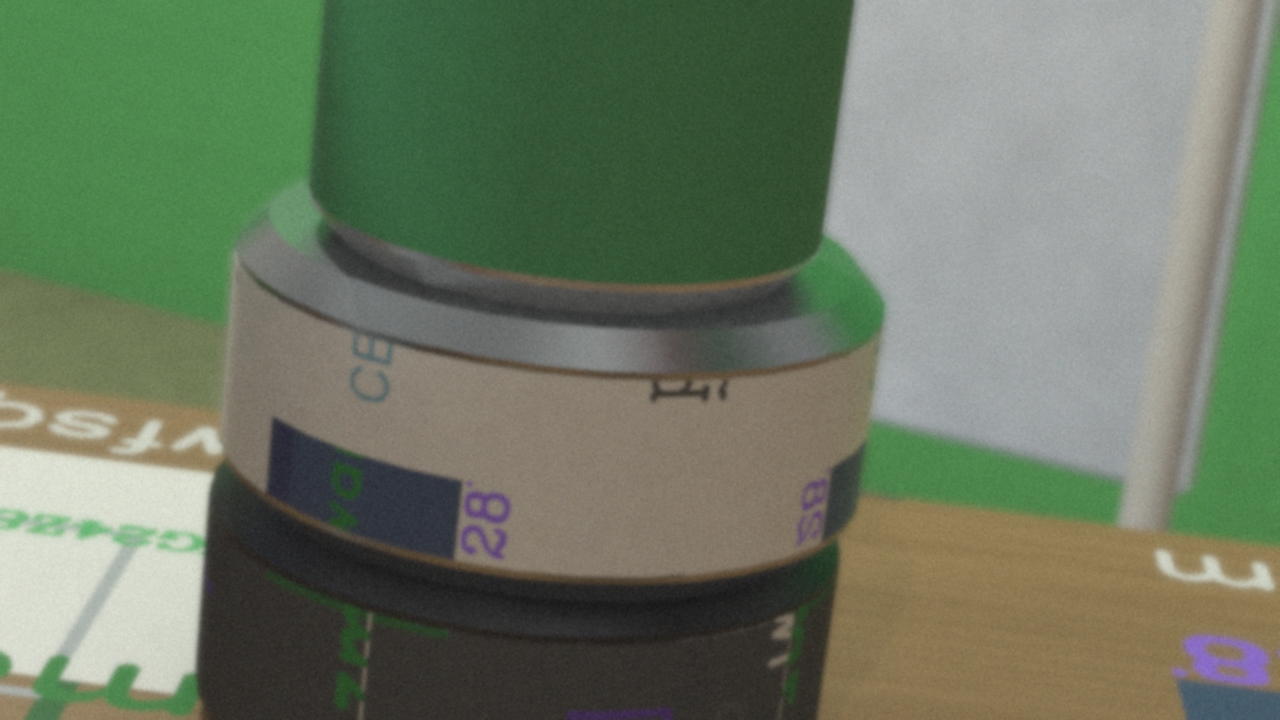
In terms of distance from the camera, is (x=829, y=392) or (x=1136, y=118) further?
(x=1136, y=118)

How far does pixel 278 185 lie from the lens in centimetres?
342.9

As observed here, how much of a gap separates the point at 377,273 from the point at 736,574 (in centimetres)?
5.7

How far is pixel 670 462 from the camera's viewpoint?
36.7 centimetres

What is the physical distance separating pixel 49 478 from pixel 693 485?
6.18 inches

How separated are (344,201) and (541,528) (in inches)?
1.85

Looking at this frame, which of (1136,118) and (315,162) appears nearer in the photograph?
(315,162)

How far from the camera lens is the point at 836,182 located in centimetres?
172.6

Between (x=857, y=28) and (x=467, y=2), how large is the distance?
1358 mm

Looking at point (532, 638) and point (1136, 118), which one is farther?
point (1136, 118)

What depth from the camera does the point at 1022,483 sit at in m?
3.152

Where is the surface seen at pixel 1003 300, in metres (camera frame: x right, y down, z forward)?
(0.201, -0.033, 1.702)

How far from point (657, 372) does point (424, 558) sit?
0.037m

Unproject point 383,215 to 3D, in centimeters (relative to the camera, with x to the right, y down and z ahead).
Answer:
(-3.1, -1.7, 36.9)

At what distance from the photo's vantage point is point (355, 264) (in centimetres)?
37.7

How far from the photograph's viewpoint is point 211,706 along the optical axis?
40.2 centimetres

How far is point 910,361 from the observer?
5.687ft

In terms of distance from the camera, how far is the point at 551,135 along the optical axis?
35.8 cm

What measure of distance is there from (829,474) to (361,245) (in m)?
0.065

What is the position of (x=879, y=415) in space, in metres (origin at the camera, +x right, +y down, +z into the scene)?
(0.136, 0.032, 1.749)

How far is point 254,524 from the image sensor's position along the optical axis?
39.2 centimetres
